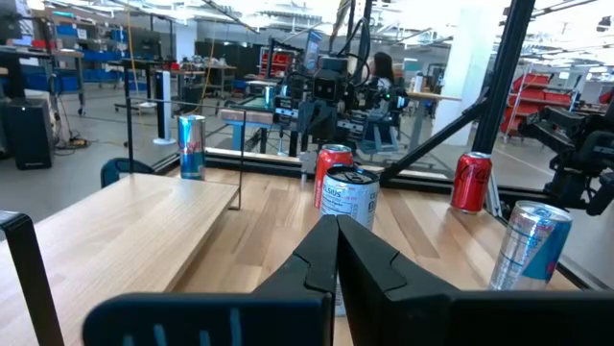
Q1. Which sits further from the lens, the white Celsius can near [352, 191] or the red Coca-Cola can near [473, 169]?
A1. The red Coca-Cola can.

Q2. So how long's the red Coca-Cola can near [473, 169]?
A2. 13.0cm.

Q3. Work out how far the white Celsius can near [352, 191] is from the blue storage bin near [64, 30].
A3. 538.1cm.

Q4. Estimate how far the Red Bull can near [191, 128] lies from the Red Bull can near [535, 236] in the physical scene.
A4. 60.7cm.

